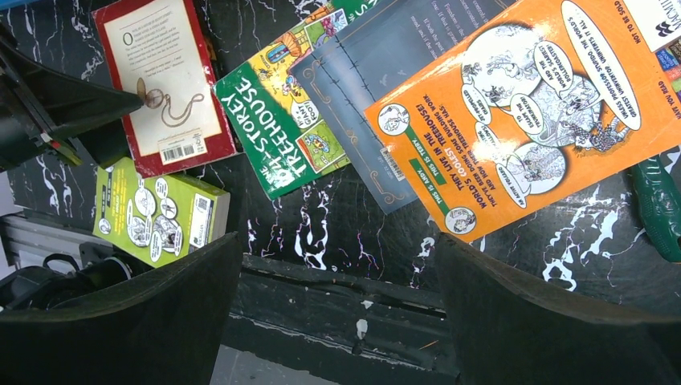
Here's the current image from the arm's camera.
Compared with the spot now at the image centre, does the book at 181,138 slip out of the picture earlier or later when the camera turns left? later
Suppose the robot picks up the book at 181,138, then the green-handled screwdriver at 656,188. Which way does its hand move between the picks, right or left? right
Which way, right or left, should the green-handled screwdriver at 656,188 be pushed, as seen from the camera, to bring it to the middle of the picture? left
